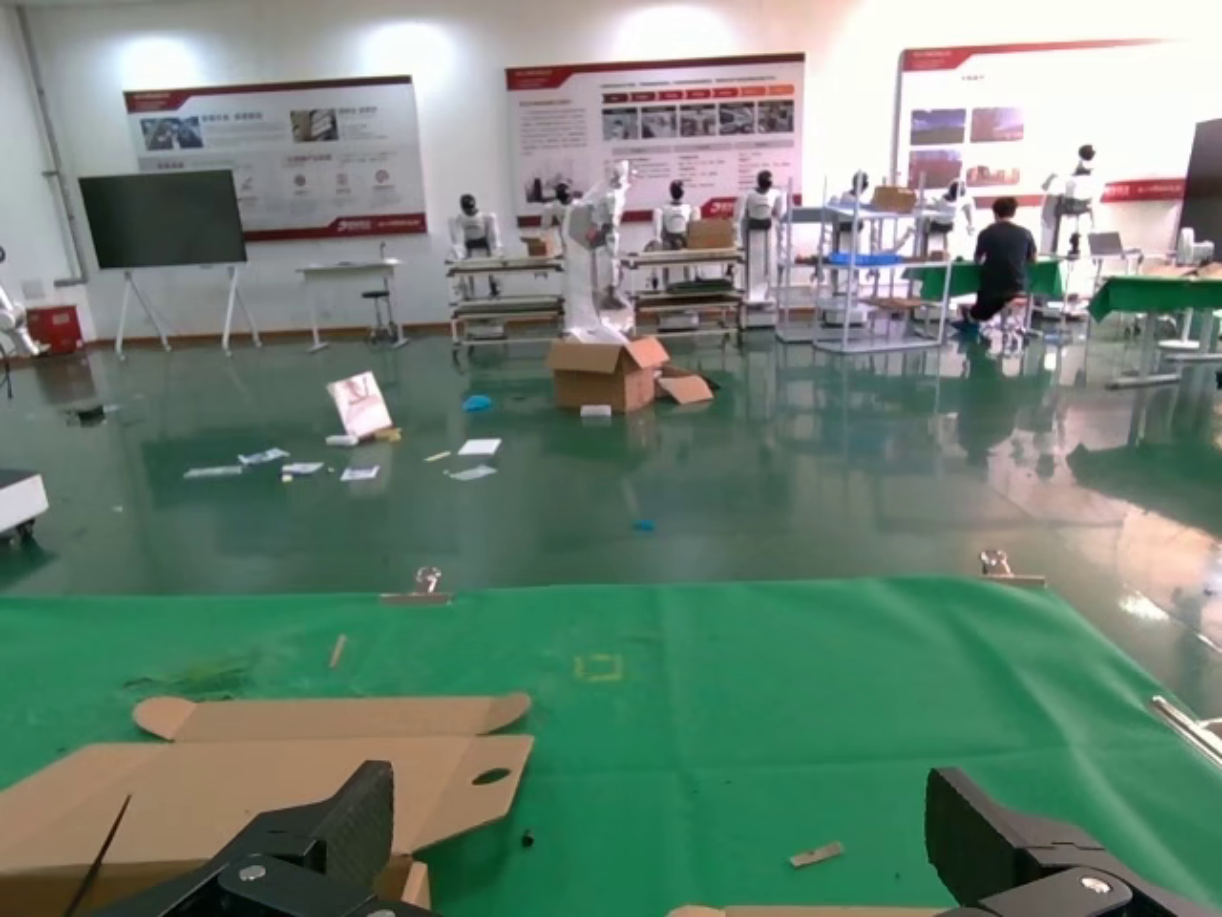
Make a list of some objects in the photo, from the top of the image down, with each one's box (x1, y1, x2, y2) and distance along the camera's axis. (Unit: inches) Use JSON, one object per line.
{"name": "white poster board", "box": [895, 40, 1212, 206], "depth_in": 259.3}
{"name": "white poster board", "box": [506, 53, 804, 225], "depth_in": 273.0}
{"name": "white poster board", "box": [124, 76, 428, 241], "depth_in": 271.3}
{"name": "white humanoid robot", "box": [1041, 145, 1100, 258], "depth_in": 257.9}
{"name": "white humanoid robot", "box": [735, 170, 785, 308], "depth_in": 274.5}
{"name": "white humanoid robot", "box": [651, 180, 699, 288], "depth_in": 272.8}
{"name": "brown cardboard box", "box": [871, 185, 916, 214], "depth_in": 249.6}
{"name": "white humanoid robot", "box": [449, 193, 502, 298], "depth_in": 281.1}
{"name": "brown cardboard box", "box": [687, 220, 735, 250], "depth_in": 273.3}
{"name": "brown cardboard box", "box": [521, 233, 559, 258], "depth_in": 259.8}
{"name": "black stool", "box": [361, 288, 399, 344], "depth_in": 292.6}
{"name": "red box", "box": [27, 306, 82, 355], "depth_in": 264.7}
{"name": "brown cardboard box", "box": [548, 336, 668, 413], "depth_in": 170.4}
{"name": "metal binder clip", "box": [380, 565, 453, 606], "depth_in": 31.6}
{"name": "brown cardboard box", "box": [0, 695, 533, 917], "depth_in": 20.1}

